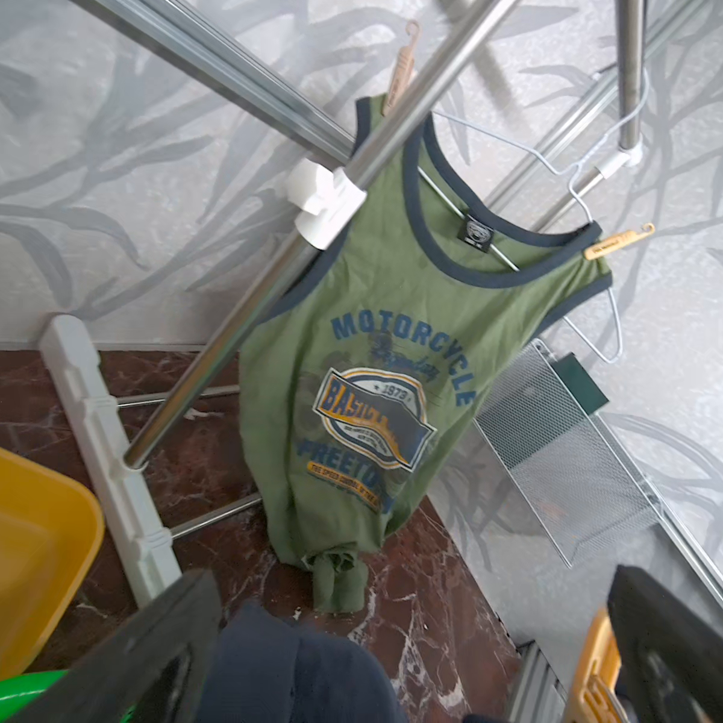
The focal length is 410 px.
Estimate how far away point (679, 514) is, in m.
0.721
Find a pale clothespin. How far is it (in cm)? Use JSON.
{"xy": [629, 237], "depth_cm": 46.0}
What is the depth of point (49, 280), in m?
0.448
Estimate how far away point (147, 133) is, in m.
0.393
